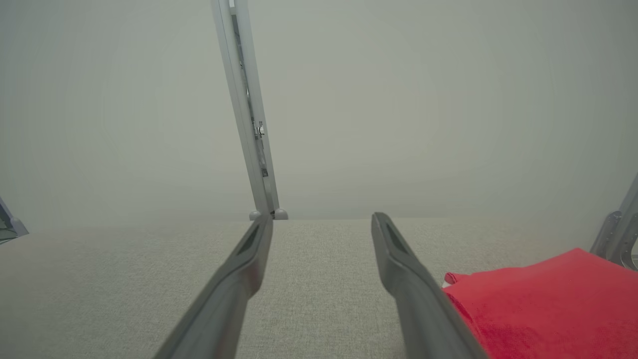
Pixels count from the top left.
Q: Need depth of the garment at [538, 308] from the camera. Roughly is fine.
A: 18 centimeters.
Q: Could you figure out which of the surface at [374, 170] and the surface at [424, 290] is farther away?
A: The surface at [374, 170].
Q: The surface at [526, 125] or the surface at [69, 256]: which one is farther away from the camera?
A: The surface at [526, 125].
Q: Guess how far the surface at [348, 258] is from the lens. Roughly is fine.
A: 34 centimeters.
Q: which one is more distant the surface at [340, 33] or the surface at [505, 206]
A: The surface at [505, 206].
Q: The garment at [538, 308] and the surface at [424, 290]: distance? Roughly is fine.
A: 18 centimeters.
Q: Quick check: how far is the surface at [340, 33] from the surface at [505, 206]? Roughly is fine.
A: 62 centimeters.
